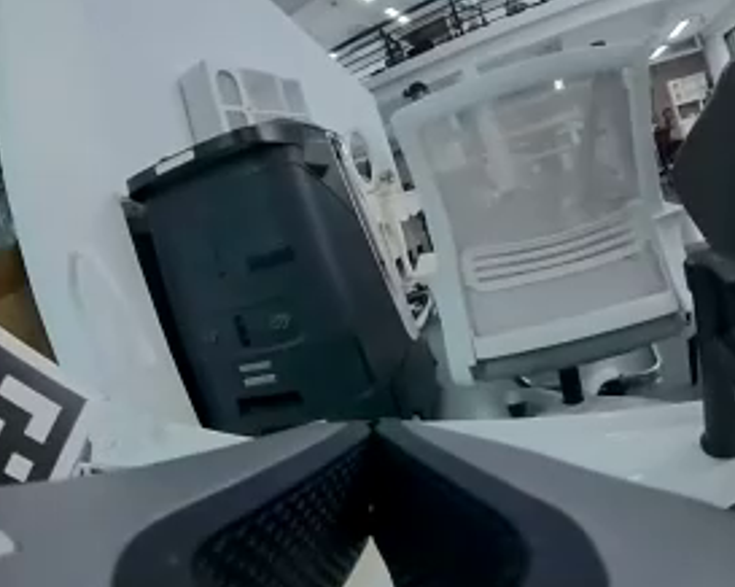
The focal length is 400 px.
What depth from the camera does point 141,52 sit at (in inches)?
73.47

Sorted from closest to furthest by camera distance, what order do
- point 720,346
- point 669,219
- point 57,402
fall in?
point 57,402, point 720,346, point 669,219

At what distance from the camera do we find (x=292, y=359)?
99.7 cm

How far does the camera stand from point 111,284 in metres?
0.95

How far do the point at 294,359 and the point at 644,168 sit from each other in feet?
2.80

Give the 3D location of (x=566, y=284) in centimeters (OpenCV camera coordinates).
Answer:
(35.9, -0.9, 69.2)

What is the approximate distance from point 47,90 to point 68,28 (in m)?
0.24

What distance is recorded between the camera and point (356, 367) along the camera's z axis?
98.8 cm

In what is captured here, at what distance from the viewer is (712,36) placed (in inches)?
151.65

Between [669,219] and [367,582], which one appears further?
[669,219]

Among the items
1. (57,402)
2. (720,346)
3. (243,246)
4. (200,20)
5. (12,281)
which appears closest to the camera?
(57,402)

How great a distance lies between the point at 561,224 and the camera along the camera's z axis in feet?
2.19

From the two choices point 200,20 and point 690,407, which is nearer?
point 690,407

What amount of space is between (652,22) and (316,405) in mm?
5964

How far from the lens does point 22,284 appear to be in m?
1.53

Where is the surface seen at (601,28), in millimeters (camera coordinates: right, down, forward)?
(2927, -3171, 3888)

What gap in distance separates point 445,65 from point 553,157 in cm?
508.8

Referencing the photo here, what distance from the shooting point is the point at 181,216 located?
977 millimetres

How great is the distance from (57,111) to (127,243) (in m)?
0.40

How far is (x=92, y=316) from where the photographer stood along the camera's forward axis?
905mm

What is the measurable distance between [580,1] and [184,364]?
17.763 ft

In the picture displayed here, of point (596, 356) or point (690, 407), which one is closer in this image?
point (690, 407)

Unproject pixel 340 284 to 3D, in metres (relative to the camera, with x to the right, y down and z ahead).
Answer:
(-0.065, -0.022, 0.983)
